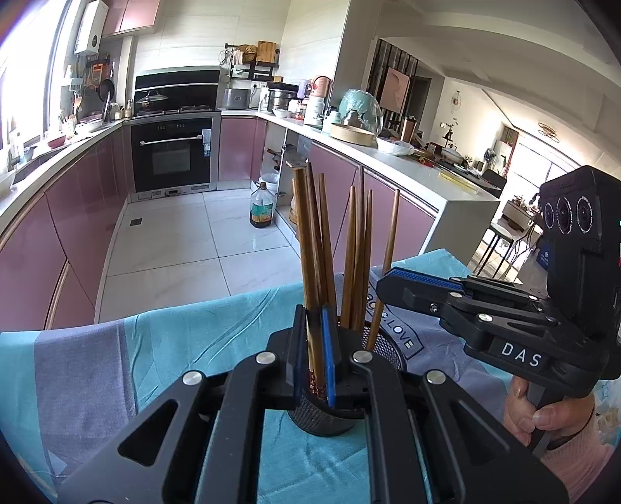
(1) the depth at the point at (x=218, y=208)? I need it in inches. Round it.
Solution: 74 inches.
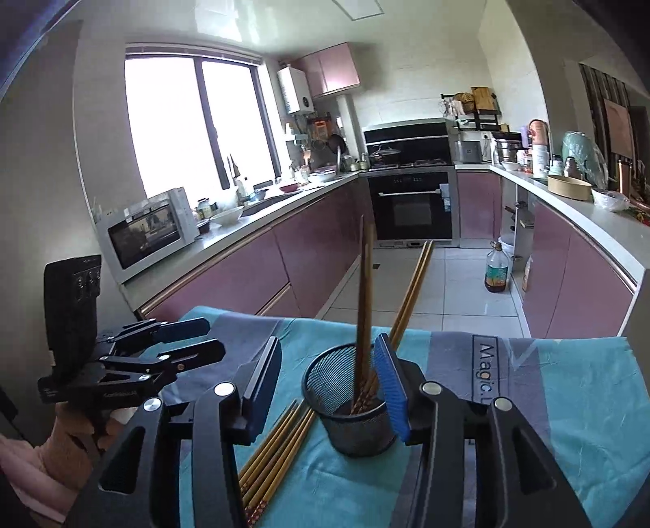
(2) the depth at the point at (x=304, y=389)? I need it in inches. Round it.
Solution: 8 inches.
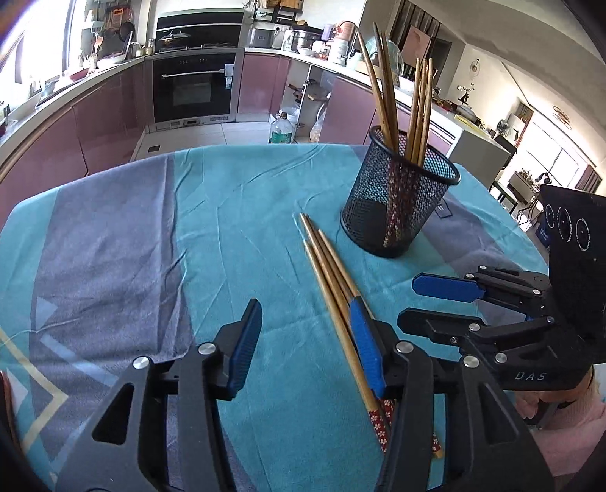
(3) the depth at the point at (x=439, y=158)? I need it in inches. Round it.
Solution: 7 inches.
